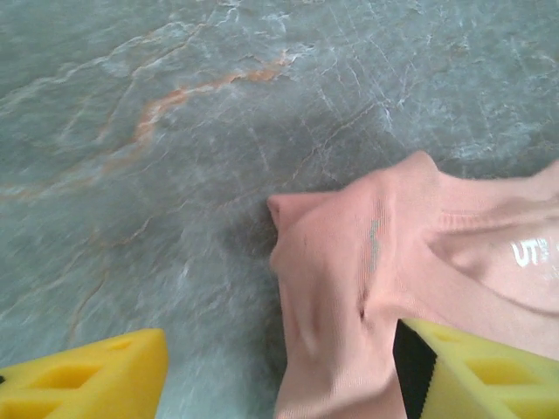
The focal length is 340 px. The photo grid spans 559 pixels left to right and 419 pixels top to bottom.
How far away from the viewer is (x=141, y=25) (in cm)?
14.8

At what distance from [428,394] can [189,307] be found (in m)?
0.100

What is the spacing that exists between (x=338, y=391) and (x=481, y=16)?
0.248 metres

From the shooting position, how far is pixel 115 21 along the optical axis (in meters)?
0.144

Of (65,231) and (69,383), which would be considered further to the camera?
(65,231)

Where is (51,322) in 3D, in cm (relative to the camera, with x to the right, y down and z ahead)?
(-8.3, 4.2, 12.7)

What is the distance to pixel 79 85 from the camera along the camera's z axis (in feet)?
0.449

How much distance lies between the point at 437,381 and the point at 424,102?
0.571 feet

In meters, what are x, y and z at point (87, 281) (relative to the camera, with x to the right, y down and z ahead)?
(-0.073, 0.028, 0.132)

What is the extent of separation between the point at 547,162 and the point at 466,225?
0.133 metres

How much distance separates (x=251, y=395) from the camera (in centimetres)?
15.1

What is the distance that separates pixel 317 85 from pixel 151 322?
137mm

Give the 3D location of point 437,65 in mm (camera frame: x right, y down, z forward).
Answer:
(99, -89, 208)

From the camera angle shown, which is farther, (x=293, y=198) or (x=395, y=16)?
(x=395, y=16)

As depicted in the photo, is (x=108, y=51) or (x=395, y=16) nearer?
(x=108, y=51)

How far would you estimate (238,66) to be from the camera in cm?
16.2

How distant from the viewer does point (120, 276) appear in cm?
13.6

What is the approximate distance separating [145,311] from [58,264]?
37 mm

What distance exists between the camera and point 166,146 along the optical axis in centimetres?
14.7

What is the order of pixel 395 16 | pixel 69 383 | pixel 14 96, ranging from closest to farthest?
pixel 69 383, pixel 14 96, pixel 395 16

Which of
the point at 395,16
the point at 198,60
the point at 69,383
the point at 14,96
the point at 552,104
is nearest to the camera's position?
the point at 69,383

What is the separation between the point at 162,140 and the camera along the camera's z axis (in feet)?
0.481

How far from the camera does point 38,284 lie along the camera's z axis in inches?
4.97
